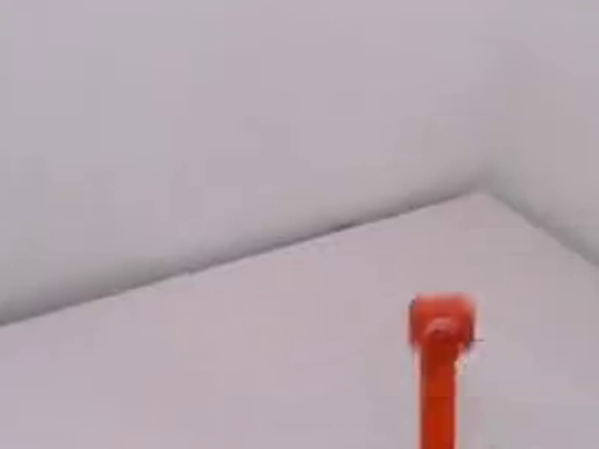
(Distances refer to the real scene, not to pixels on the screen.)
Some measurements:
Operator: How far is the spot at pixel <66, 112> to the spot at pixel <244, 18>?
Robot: It comes to 6.0 in.
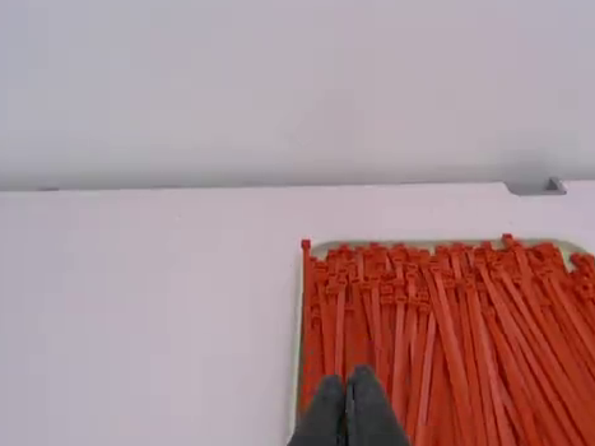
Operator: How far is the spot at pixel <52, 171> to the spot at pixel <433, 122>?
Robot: It comes to 17.5 in.
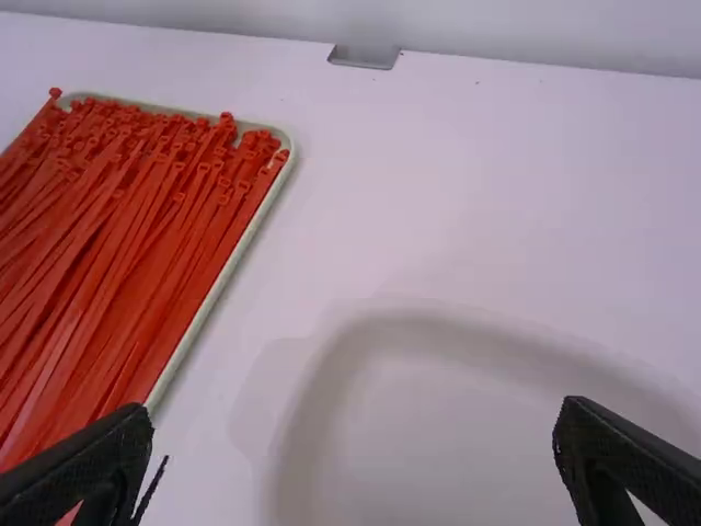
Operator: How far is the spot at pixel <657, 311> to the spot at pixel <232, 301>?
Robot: It comes to 10.1 in.
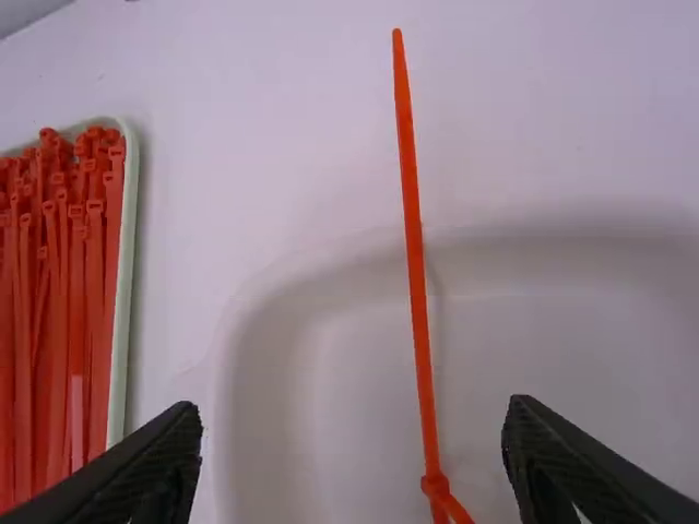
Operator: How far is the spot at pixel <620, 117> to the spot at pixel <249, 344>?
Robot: It comes to 7.0 in.
